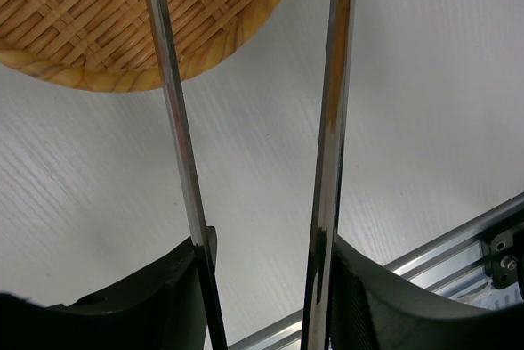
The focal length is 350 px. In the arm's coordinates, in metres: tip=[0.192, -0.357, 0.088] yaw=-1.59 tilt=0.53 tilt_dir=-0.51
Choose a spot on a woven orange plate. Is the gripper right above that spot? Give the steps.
Woven orange plate: pixel (71, 31)
Where the gripper would land: (234, 175)
Offset right in the picture ≈ -0.072 m
Offset up in the picture ≈ 0.082 m
Picture right, in the arm's axes = (cos(yaw), sin(yaw)) = (cos(-1.59), sin(-1.59)) = (-0.019, -1.000)
Picture up, in the arm's axes = (-sin(yaw), cos(yaw)) = (1.000, -0.019)
Move = offset right × picture right + offset up × picture up = -0.072 × (-0.019, -1.000) + 0.082 × (1.000, -0.019) = (0.083, 0.070) m
Target = tip + move = (0.192, -0.357) + (0.083, 0.070) = (0.275, -0.287) m
Distance to move = √(0.083² + 0.070²) = 0.109 m
Lined up (within 0.02 m)? 0.109 ≥ 0.02, so no
